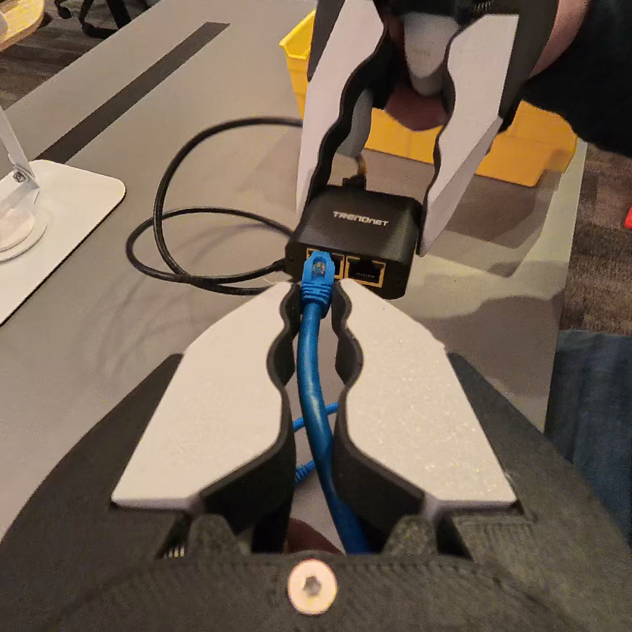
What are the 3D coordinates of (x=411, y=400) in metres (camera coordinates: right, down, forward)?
(0.020, 0.017, 0.081)

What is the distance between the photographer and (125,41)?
0.66 m

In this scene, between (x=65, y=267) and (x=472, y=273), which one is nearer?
(x=472, y=273)

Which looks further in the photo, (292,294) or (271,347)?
(292,294)

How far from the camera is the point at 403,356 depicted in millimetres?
93

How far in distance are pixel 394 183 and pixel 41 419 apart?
391 millimetres

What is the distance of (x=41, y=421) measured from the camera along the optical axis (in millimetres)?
303

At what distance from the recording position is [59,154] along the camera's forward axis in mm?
498

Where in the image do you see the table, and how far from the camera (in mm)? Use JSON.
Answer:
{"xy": [213, 240], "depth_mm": 394}

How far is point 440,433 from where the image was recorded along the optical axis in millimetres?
74

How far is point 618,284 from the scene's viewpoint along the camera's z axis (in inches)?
45.31

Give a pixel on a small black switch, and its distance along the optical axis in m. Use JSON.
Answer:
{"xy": [358, 227], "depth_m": 0.168}

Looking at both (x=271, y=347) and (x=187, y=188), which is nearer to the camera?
(x=271, y=347)

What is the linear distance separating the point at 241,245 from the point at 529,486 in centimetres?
35.5

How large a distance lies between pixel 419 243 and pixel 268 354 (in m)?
0.11

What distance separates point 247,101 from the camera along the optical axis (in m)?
0.53

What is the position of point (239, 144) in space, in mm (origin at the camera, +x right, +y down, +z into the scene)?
(-94, -210, 478)

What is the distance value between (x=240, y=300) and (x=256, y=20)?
58.6 centimetres

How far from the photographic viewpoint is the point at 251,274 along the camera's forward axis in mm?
350

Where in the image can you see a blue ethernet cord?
[313, 355]
